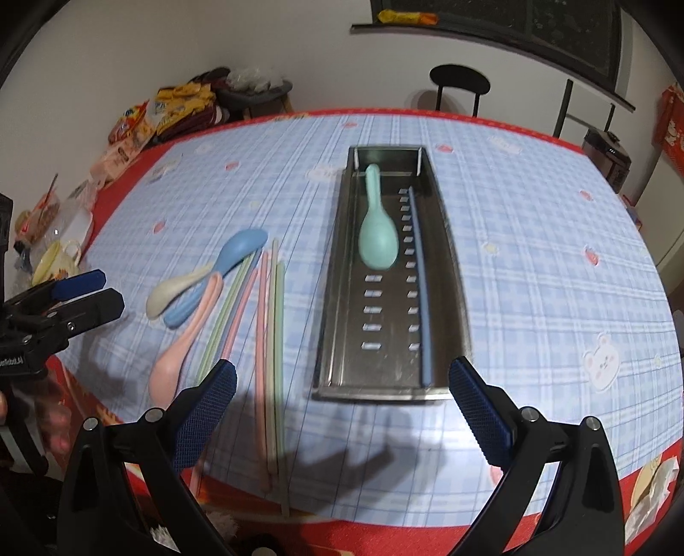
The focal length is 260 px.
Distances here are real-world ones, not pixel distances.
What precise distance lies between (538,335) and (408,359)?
0.127 metres

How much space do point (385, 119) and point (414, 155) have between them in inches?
8.28

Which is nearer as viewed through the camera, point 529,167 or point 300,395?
point 300,395

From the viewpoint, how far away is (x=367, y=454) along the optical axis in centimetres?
15.9

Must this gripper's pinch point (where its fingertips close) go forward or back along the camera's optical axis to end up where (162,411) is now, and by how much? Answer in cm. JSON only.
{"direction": "back", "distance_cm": 6.6}

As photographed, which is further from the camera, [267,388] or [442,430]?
[267,388]

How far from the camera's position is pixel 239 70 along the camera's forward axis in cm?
81.0

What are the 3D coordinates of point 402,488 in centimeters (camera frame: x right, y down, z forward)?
(4.4, 14.4, 14.0)

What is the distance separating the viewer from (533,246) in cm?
23.5

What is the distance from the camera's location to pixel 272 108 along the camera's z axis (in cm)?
103.8

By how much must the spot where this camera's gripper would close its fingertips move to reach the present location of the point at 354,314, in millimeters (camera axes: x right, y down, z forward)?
(11, -11, 90)

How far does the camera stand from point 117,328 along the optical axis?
0.243 meters

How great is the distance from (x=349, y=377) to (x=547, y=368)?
0.573 feet

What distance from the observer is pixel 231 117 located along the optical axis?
85.7 cm

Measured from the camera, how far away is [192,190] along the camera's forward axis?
14.83 inches

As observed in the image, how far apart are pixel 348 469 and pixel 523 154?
518mm

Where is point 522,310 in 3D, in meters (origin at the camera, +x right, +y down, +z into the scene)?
(0.168, 0.024, 0.200)

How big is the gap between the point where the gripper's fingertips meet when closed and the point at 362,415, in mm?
77

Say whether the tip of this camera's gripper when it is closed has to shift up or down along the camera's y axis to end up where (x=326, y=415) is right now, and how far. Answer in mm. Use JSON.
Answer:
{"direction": "down", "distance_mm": 60}

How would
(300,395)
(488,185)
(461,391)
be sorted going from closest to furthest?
(461,391) → (300,395) → (488,185)

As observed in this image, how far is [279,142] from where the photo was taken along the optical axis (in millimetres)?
421

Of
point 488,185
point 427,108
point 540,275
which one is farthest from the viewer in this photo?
point 427,108

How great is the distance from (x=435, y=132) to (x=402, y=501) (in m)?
0.506

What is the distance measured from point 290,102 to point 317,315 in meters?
1.280

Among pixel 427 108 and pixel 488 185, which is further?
pixel 427 108

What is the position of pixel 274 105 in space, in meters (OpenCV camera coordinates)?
(-0.315, -0.858, 1.024)

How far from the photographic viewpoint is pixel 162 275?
0.915 feet
